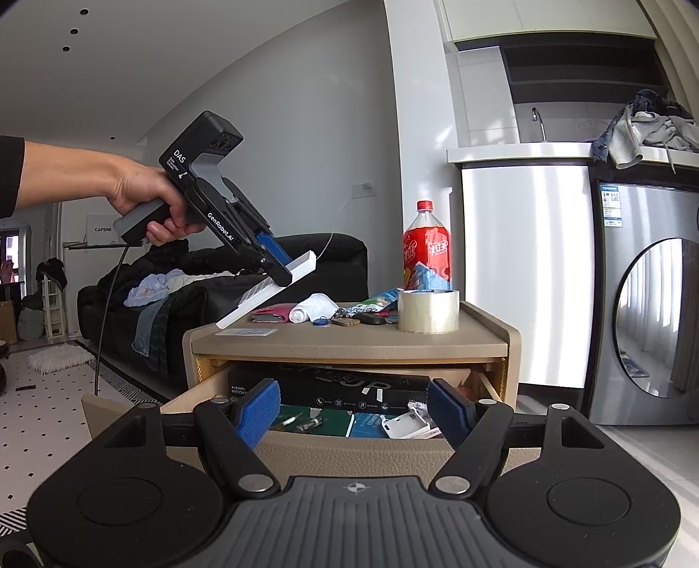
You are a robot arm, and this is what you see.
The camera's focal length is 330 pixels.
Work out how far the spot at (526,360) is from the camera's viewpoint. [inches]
39.2

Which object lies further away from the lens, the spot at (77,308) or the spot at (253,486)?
spot at (77,308)

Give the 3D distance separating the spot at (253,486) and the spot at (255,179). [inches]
105.1

